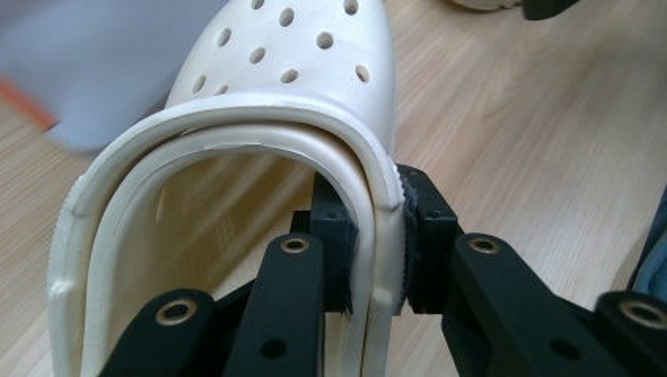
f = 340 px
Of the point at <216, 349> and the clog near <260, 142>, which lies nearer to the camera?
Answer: The point at <216, 349>
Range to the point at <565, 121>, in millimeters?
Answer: ~245 millimeters
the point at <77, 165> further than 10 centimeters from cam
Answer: Yep
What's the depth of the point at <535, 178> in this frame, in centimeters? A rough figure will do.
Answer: ~22 centimeters
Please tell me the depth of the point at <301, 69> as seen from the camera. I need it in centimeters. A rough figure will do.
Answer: ~10 centimeters
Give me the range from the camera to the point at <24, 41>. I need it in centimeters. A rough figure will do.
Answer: ~21 centimeters
